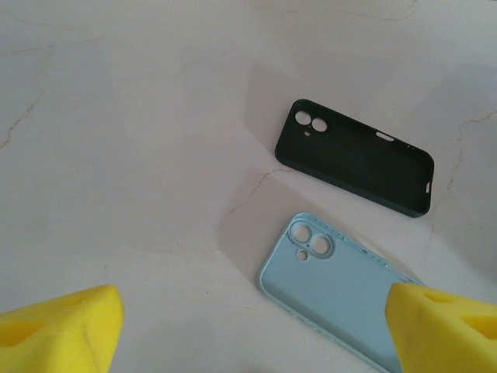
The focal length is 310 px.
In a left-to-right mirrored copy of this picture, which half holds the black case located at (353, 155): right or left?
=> left
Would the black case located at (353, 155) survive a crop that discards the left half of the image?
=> yes
